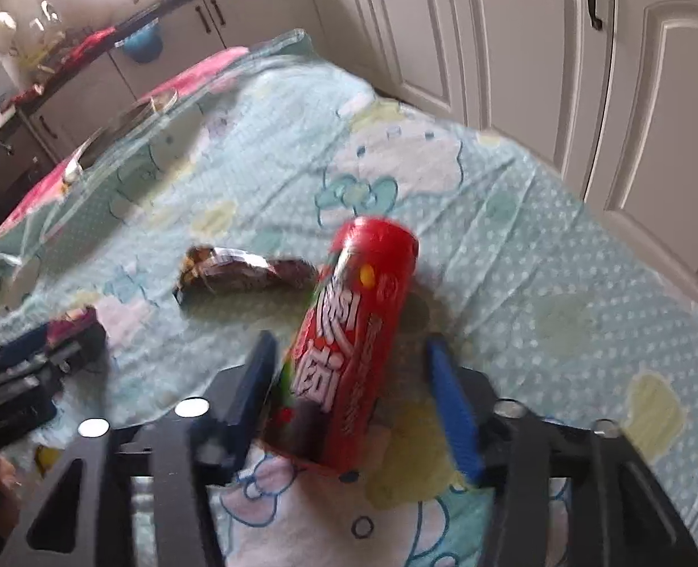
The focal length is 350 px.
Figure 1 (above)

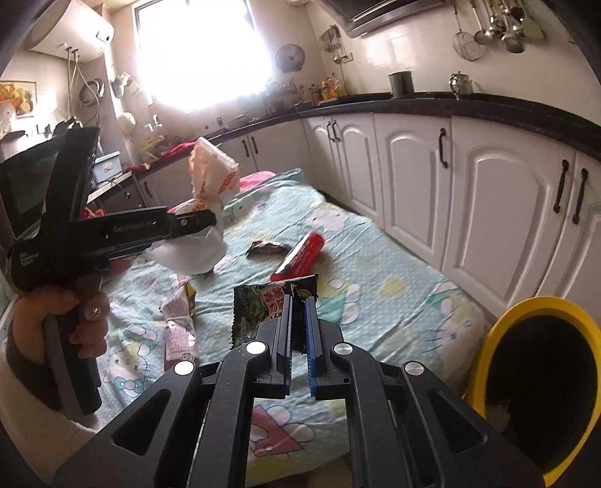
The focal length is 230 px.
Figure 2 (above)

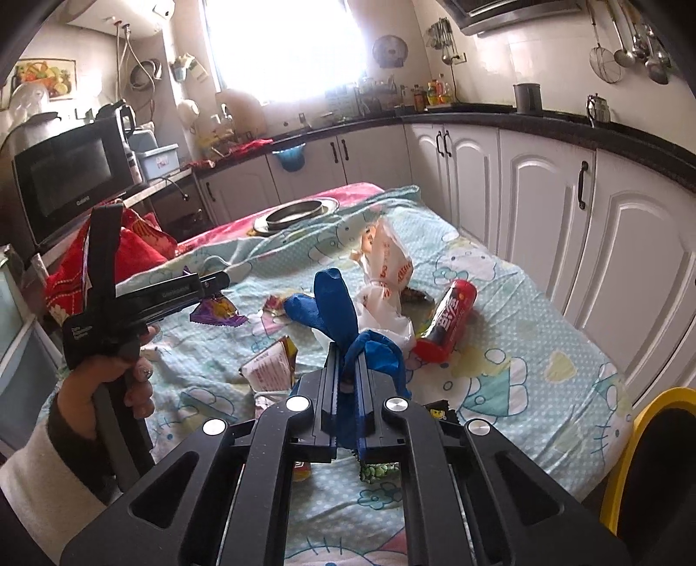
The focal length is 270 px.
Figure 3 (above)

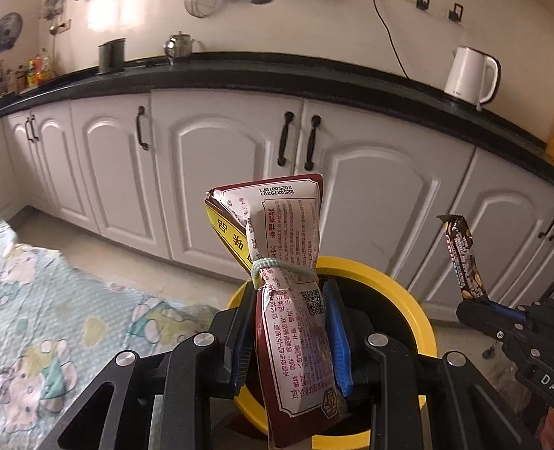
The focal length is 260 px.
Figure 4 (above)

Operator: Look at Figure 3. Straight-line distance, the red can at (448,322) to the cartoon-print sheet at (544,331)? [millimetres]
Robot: 107 mm
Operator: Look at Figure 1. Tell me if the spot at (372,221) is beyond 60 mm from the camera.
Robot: Yes
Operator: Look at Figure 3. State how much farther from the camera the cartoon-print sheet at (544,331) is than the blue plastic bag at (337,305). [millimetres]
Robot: 88 mm
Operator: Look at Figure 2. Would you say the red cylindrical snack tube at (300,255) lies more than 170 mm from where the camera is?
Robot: Yes
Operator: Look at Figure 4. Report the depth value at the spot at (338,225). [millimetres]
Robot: 649 mm
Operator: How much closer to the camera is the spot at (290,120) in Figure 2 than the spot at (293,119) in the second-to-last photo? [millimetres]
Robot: 228 mm
